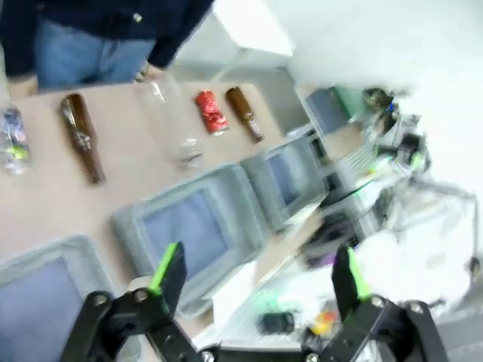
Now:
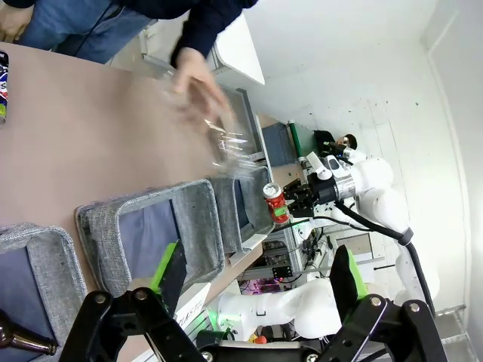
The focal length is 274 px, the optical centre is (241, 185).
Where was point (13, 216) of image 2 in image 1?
[49, 232]
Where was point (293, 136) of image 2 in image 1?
[339, 100]
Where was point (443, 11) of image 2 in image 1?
out of view
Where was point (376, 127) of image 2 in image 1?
[423, 73]
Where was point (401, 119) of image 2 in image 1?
[446, 60]
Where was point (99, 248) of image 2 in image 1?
[127, 246]
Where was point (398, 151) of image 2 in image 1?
[450, 94]
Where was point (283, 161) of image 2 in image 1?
[333, 128]
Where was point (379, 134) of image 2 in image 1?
[428, 80]
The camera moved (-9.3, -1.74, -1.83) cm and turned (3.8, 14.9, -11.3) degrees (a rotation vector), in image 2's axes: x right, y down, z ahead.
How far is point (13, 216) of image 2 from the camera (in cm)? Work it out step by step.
In image 1: (49, 232)
Lens distortion: too large to triangulate
Estimated depth ≈ 30.0 cm
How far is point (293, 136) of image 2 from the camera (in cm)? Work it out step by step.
In image 1: (339, 100)
Lens distortion: too large to triangulate
Estimated depth ≈ 213.1 cm
